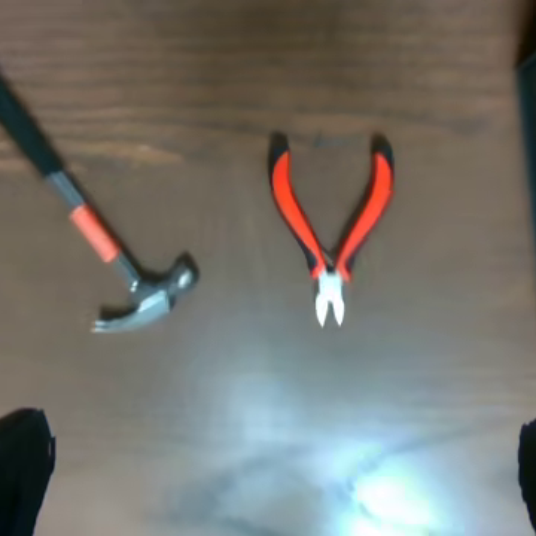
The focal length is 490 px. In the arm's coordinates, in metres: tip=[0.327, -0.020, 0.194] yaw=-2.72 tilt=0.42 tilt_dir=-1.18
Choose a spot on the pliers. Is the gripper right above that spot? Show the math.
Pliers: at (328, 283)
Going straight down, the gripper lands at: (283, 312)
Offset right in the picture ≈ 0.027 m
Offset up in the picture ≈ 0.019 m
Picture right, in the arm's axes = (cos(yaw), sin(yaw)) = (cos(-2.72), sin(-2.72)) = (-0.912, -0.409)
Picture up, in the arm's axes = (-sin(yaw), cos(yaw)) = (0.409, -0.912)
Move = offset right × picture right + offset up × picture up = 0.027 × (-0.912, -0.409) + 0.019 × (0.409, -0.912) = (-0.017, -0.028) m
Goal = tip + move = (0.327, -0.020) + (-0.017, -0.028) = (0.310, -0.048) m
Distance to move = √((-0.017)² + (-0.028)²) = 0.033 m
Lined up (within 0.02 m)? 0.033 ≥ 0.02, so no
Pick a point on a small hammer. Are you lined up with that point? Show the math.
Small hammer: at (85, 224)
Going straight down, the gripper lands at: (283, 312)
Offset right in the picture ≈ -0.115 m
Offset up in the picture ≈ 0.052 m
Picture right, in the arm's axes = (cos(yaw), sin(yaw)) = (cos(-2.72), sin(-2.72)) = (-0.912, -0.409)
Picture up, in the arm's axes = (-sin(yaw), cos(yaw)) = (0.409, -0.912)
Move = offset right × picture right + offset up × picture up = -0.115 × (-0.912, -0.409) + 0.052 × (0.409, -0.912) = (0.126, 0.000) m
Goal = tip + move = (0.327, -0.020) + (0.126, 0.000) = (0.453, -0.020) m
Distance to move = √(0.126² + 0.000²) = 0.126 m
Lined up (within 0.02 m)? 0.126 ≥ 0.02, so no
